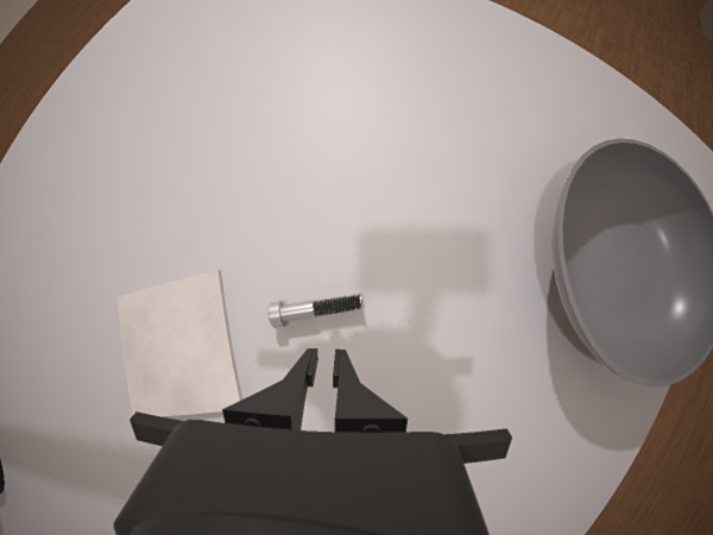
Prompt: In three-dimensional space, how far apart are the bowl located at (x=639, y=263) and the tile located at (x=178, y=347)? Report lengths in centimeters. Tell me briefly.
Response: Just about 32.6 centimeters.

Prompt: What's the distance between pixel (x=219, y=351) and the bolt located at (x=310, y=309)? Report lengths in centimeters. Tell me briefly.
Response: It's about 6.8 centimeters.

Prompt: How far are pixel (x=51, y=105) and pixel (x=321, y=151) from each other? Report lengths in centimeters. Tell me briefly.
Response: That's roughly 38.4 centimeters.

